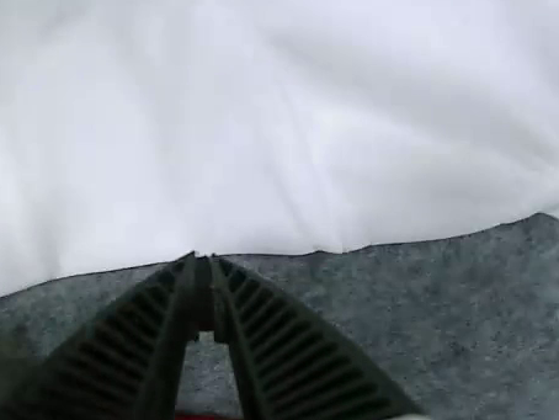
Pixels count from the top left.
1. What distance is there between the point at (100, 76) and the point at (245, 294), in inches?
3.0 in.
2. Depth-wise, the point at (245, 294) or the point at (272, 160): which comes first?
The point at (245, 294).
3. Which is nearer in depth, the point at (176, 325) or the point at (4, 150)?
The point at (176, 325).
